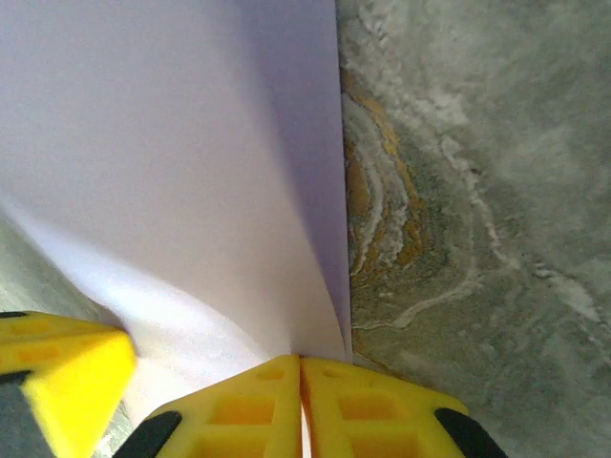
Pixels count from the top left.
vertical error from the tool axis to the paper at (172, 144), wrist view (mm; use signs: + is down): -55
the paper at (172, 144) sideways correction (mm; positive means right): -29
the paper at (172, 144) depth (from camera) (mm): 77
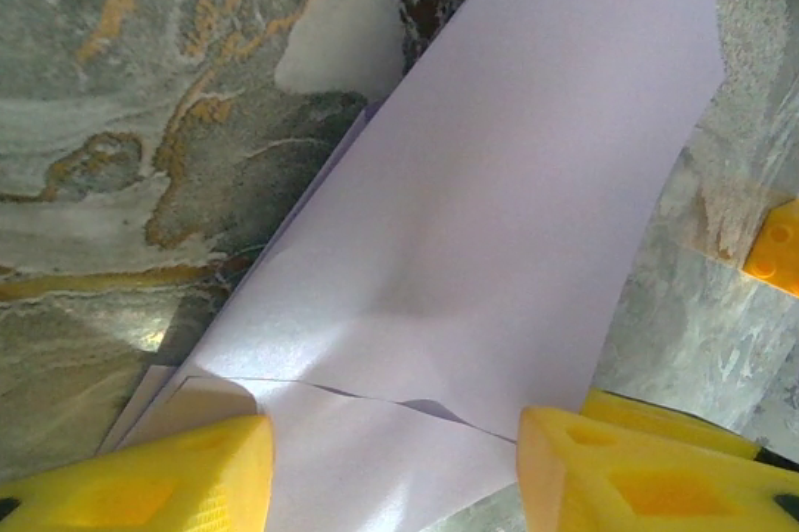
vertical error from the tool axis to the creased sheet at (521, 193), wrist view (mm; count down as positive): -33
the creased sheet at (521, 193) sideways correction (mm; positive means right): 23
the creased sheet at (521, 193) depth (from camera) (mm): 101
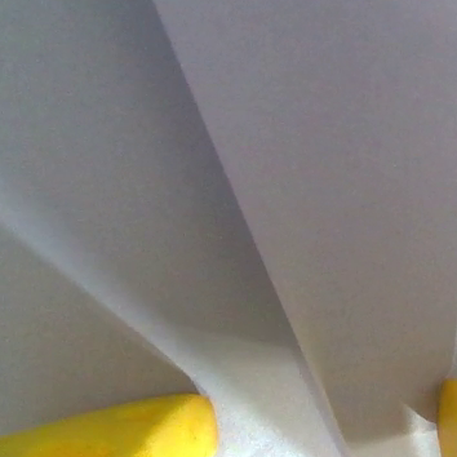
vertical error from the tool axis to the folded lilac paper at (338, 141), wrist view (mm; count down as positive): -49
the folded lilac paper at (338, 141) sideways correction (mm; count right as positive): 4
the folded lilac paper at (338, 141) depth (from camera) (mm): 78
